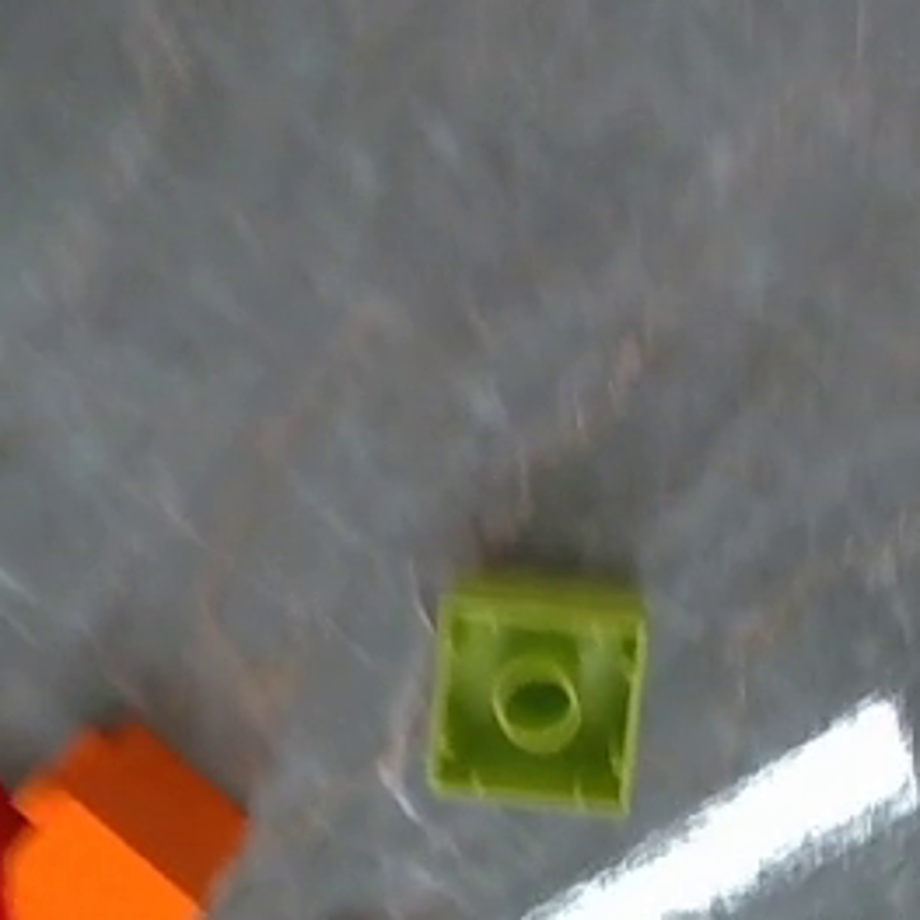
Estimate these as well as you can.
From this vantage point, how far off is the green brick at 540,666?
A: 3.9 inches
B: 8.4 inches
B

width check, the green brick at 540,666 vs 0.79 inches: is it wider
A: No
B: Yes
B

